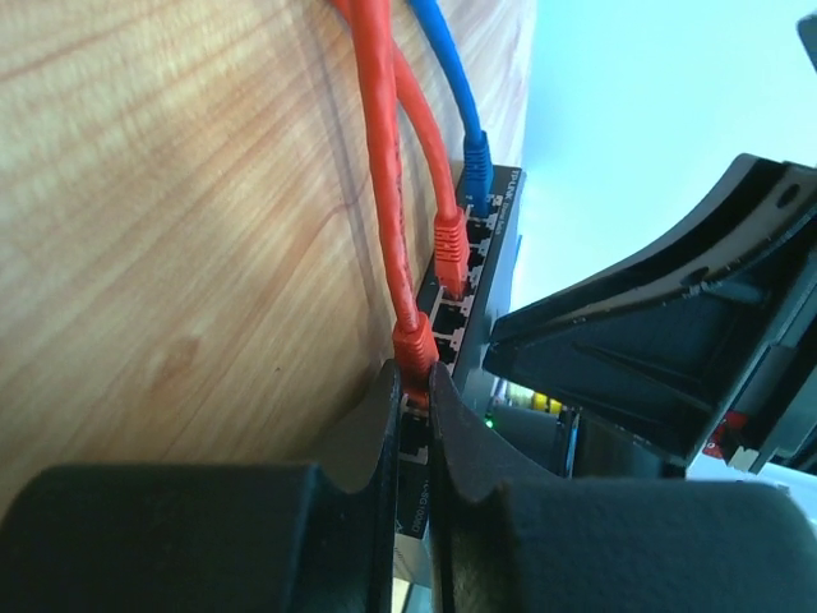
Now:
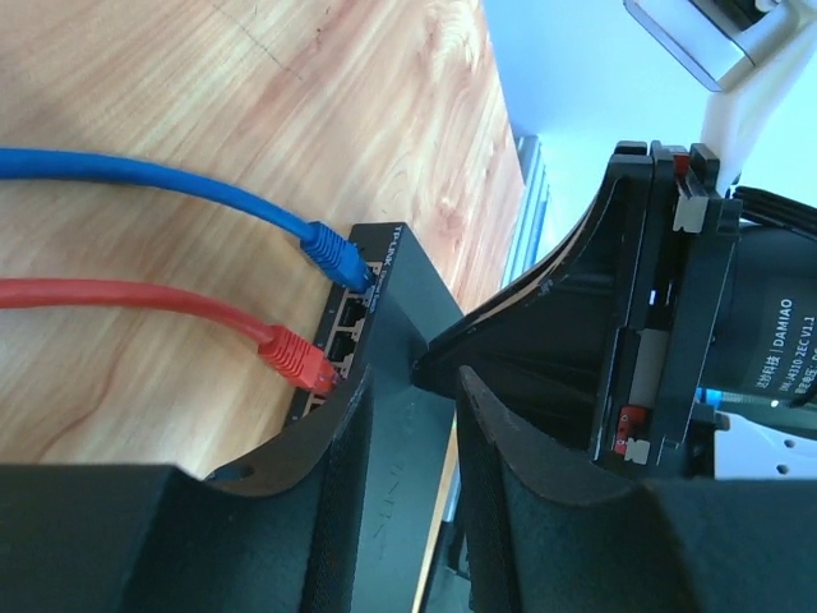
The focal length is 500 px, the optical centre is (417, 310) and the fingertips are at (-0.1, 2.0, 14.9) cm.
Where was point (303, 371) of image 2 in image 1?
[460, 260]
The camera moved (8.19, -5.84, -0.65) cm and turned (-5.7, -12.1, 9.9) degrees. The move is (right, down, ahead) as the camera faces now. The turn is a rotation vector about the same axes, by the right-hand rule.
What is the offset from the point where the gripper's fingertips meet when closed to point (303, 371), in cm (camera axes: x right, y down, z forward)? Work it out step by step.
In image 1: (460, 260)
Lens distortion: small
With the camera's turn undone = (460, 260) rotated by (5.7, 12.1, -9.9) degrees = (557, 190)
Shift in x = 557 − 303 = 254 px
Pixels from centre = 557 − 417 = 140 px
Depth = (focal length × move right − pixels from centre × move ahead) ÷ shift = (500 × 8.19 − 140 × (-0.65)) ÷ 254 = (4095 − (-91)) ÷ 254 = 4186 ÷ 254 = 16.5 cm
Right of the camera = (x − centre x) × depth ÷ focal length = (303 − 417) × 16.5 ÷ 500 = -3.8 cm
Down from the camera = (y − centre y) × depth ÷ focal length = (371 − 310) × 16.5 ÷ 500 = 2.0 cm
From the fingertips = (right, down, depth) − fingertips = (-3.8, 2.0, 16.5) − (-0.1, 2.0, 14.9) = (-3.7, 0.0, 1.6) cm
Between the fingers? maybe
